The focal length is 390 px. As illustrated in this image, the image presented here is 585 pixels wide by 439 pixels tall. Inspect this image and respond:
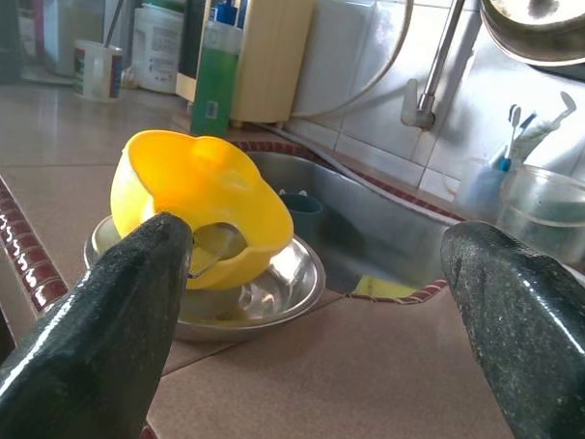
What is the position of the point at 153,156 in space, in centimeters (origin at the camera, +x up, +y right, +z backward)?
(4.0, -8.7, -24.4)

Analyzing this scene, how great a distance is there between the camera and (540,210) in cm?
44.3

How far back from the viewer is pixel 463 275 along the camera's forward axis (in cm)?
8.8

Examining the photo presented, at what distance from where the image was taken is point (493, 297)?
76mm

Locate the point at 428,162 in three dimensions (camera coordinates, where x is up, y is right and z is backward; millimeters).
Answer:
(96, 229, -650)

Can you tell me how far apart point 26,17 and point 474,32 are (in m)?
0.85

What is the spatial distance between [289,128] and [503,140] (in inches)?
16.96

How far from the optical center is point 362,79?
71.4 centimetres

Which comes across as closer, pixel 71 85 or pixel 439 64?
pixel 439 64

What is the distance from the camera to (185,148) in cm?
27.2

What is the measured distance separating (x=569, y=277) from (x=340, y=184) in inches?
23.61

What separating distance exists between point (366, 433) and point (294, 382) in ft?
0.14

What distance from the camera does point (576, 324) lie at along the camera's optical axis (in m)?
0.06

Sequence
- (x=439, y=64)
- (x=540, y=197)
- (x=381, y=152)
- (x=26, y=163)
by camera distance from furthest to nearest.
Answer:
1. (x=381, y=152)
2. (x=439, y=64)
3. (x=540, y=197)
4. (x=26, y=163)

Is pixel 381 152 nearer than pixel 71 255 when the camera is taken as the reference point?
No

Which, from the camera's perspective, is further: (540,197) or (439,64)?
(439,64)

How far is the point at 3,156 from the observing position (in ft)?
1.26

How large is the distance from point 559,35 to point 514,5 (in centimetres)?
7.0

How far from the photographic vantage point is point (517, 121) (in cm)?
47.0

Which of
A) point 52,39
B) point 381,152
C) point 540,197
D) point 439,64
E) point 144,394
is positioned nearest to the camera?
point 144,394

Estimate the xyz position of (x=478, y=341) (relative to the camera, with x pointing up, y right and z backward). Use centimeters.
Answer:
(-2.6, 4.0, -8.3)

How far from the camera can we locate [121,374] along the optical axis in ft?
0.20

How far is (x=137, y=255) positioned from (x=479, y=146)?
61.9cm
